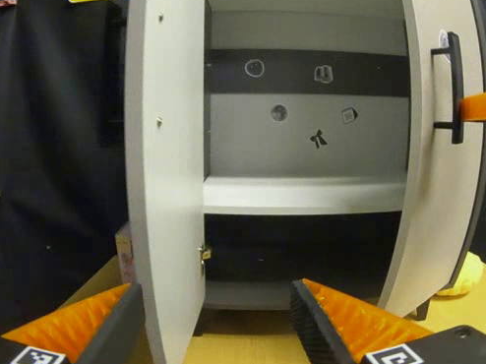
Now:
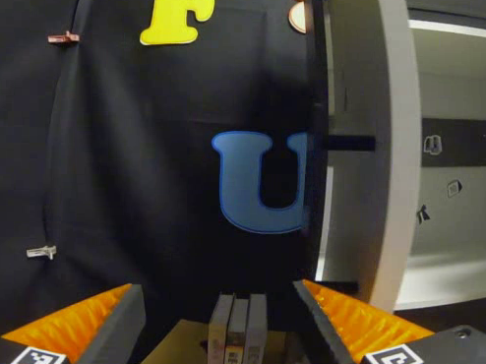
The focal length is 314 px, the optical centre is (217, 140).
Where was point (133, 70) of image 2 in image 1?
[62, 25]
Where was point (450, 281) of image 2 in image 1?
[347, 197]
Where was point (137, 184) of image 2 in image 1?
[66, 127]
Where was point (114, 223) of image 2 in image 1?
[48, 164]
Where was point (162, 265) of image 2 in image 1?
[92, 200]
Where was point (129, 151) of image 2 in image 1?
[58, 98]
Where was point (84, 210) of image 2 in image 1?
[21, 153]
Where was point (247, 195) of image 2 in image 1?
hidden
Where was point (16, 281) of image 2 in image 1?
out of view
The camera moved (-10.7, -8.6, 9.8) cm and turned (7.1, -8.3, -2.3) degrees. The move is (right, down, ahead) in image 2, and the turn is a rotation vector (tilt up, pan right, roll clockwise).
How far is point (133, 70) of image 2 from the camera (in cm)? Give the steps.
Same point in image 1: (62, 25)
Lens distortion: too large to triangulate
Depth ≈ 88.1 cm
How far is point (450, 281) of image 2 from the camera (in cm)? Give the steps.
Same point in image 1: (347, 197)
Lens distortion: too large to triangulate
Depth ≈ 36.2 cm
